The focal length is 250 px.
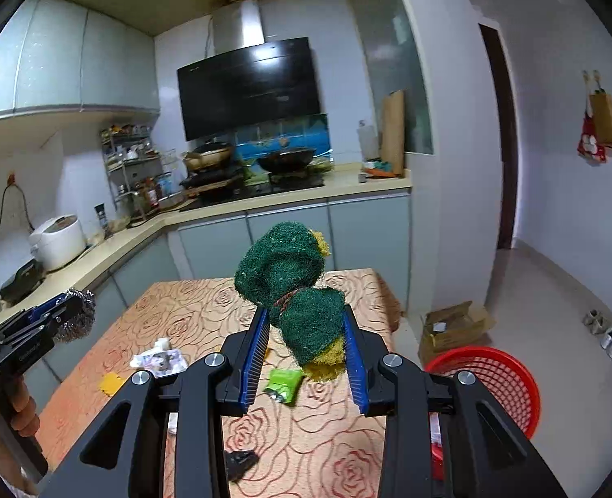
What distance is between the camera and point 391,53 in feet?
2.747

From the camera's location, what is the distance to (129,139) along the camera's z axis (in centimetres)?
113.4

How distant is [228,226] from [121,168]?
82.9cm

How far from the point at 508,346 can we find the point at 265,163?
1.592m

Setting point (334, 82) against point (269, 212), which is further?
point (334, 82)

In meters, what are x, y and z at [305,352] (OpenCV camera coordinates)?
(0.000, 0.043, 0.097)

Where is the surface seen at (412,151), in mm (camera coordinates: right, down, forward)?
(460, -419, 953)

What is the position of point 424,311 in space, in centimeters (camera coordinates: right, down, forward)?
(55.6, 29.0, 106.1)

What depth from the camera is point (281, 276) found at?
11.0cm

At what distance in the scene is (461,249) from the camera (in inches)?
33.69

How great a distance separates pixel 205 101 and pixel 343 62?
2.918 ft

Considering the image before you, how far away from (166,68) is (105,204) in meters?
1.035

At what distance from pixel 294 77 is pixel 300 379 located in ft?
4.855

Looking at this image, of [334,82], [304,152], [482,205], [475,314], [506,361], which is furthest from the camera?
[334,82]

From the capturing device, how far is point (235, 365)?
0.250 feet

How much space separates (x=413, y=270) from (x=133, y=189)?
1.574 meters

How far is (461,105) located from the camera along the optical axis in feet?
2.098

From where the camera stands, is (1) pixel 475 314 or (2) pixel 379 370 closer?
(2) pixel 379 370

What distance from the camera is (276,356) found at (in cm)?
37.6

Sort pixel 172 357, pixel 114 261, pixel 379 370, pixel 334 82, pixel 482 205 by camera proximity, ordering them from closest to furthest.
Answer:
pixel 379 370 → pixel 172 357 → pixel 114 261 → pixel 482 205 → pixel 334 82

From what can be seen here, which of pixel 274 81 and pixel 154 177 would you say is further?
pixel 154 177

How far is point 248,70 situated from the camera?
1174 millimetres

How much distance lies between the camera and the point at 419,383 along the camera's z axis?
6.2 centimetres
